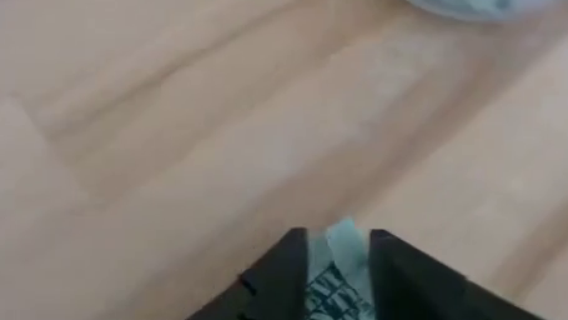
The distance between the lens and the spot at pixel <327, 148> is 0.12 meters.
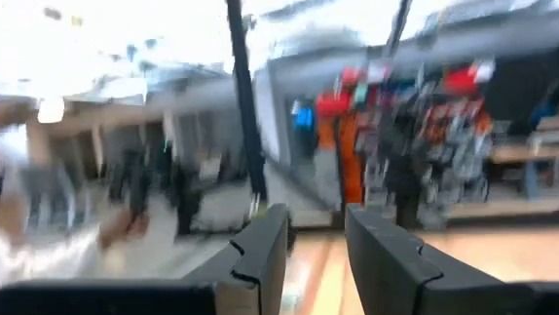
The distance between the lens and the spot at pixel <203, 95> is 4.85 meters.
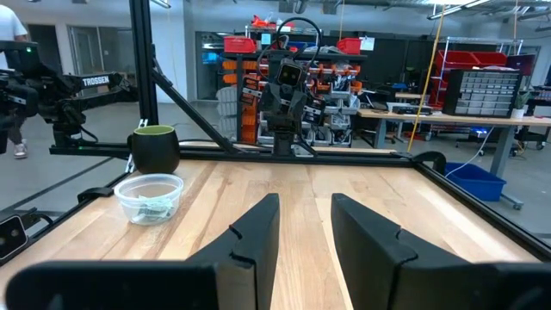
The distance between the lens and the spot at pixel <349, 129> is 2.35 meters.
